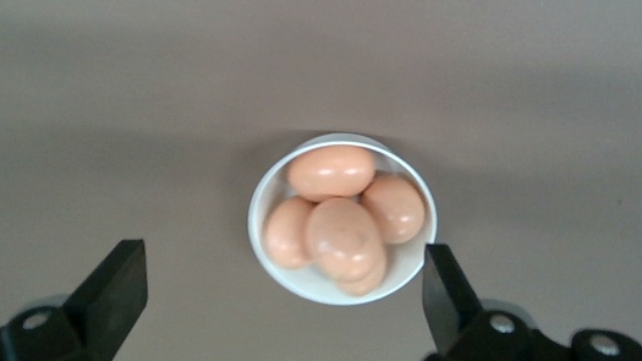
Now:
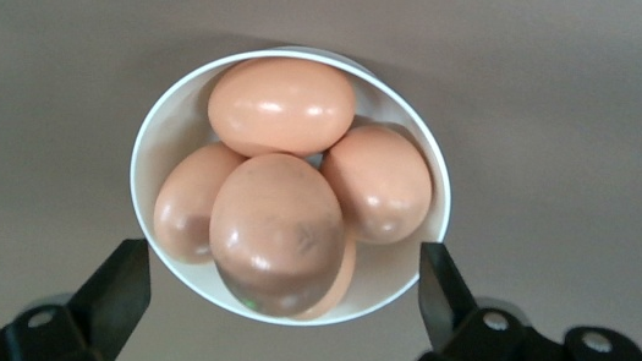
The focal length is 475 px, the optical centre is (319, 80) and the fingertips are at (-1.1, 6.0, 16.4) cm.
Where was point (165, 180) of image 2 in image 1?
[267, 223]
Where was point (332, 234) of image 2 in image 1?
[373, 237]
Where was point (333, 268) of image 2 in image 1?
[377, 256]
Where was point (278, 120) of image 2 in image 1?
[331, 179]
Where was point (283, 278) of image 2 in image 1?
[352, 264]
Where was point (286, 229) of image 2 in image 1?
[350, 236]
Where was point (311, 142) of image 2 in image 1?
[352, 189]
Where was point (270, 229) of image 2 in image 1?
[341, 238]
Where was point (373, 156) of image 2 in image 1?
[388, 192]
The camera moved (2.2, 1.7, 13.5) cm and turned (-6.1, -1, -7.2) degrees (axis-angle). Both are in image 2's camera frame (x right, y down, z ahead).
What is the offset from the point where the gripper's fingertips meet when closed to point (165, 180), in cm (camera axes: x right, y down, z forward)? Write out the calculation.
Match in image 1: (267, 223)
Lens distortion: small
With the camera's turn undone = (267, 223) rotated by (6.1, 1, 7.2) degrees = (263, 162)
Shift in x = 263 - 165 = 98 px
Pixels from centre = 263 - 319 = -56 px
Depth = (focal length * move right - pixels from centre * move ahead) / shift = (475 * 2.2 - (-56) * 13.5) / 98 = (1045 - (-756)) / 98 = 1801 / 98 = 18.4 cm
Right of the camera = (x - centre x) * depth / focal length = (165 - 319) * 18.4 / 475 = -6.0 cm
Down from the camera = (y - centre y) * depth / focal length = (180 - 80) * 18.4 / 475 = 3.9 cm
From the fingertips = (right, down, depth) - fingertips = (-6.0, 3.9, 18.4) - (-1.1, 6.0, 16.4) = (-4.9, -2.1, 2.0) cm
Between the fingers? no
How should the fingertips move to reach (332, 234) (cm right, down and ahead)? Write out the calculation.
Match in image 1: (373, 237)
Lens distortion: small
With the camera's turn undone = (373, 237) rotated by (6.1, 1, 7.2) degrees = (363, 189)
Shift in y = 189 - 234 = -45 px
Pixels from centre = 189 - 80 = 109 px
Depth = (focal length * move down - pixels from centre * move ahead) / shift = (475 * 1.7 - 109 * 13.5) / (-45) = (807.5 - 1471.5) / (-45) = -664 / (-45) = 14.8 cm
Right of the camera = (x - centre x) * depth / focal length = (332 - 319) * 14.8 / 475 = 0.4 cm
Down from the camera = (y - centre y) * depth / focal length = (234 - 80) * 14.8 / 475 = 4.8 cm
From the fingertips = (right, down, depth) - fingertips = (0.4, 4.8, 14.8) - (-1.1, 6.0, 16.4) = (1.5, -1.2, -1.6) cm
Between the fingers? maybe
